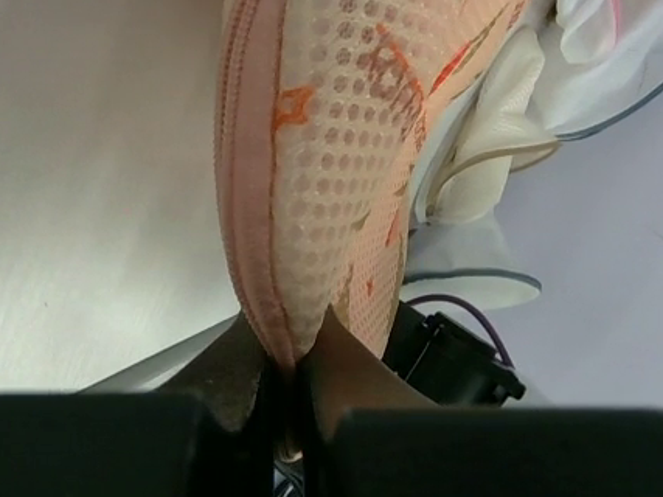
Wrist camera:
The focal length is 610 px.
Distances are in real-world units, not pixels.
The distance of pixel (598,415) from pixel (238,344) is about 7.2 cm.
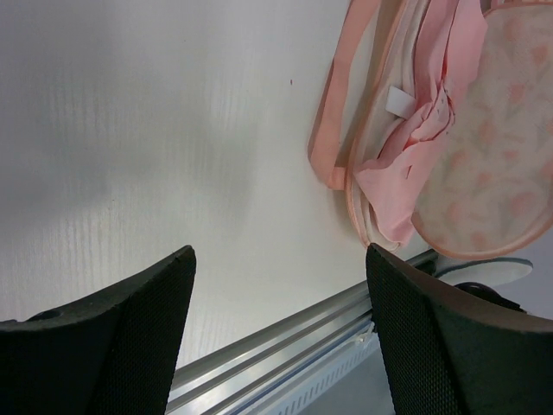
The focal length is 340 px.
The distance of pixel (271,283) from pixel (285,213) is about 6.2 cm.
